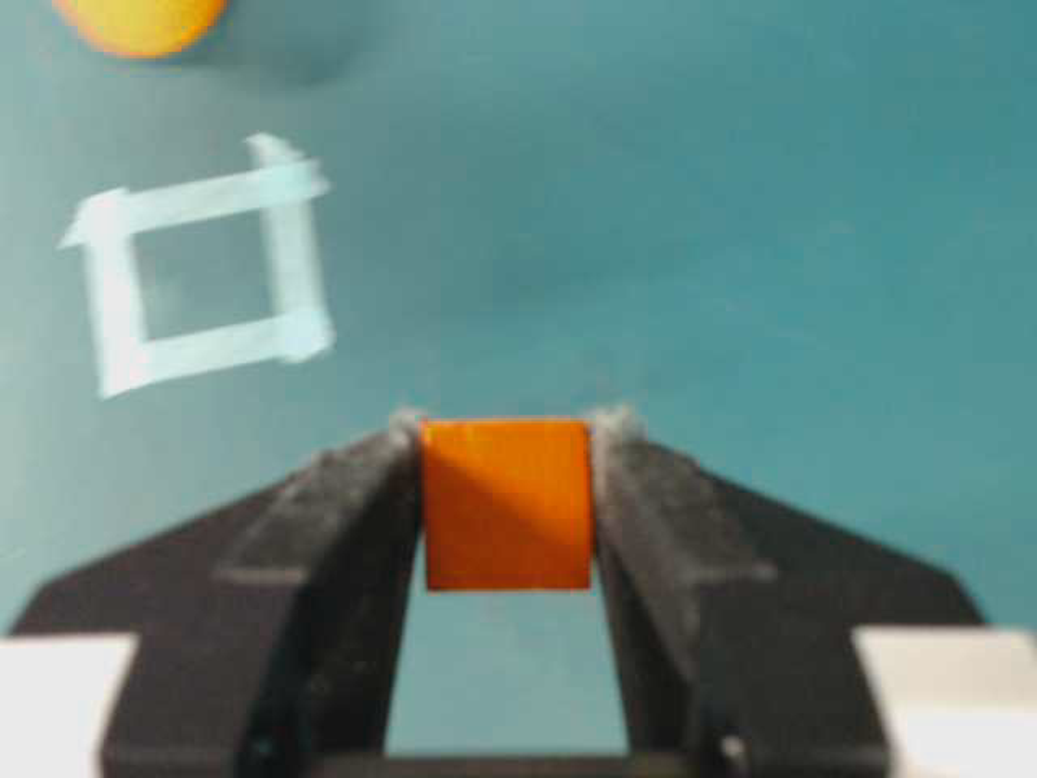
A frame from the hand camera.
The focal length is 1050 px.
the block grasp width:
0.9 inches
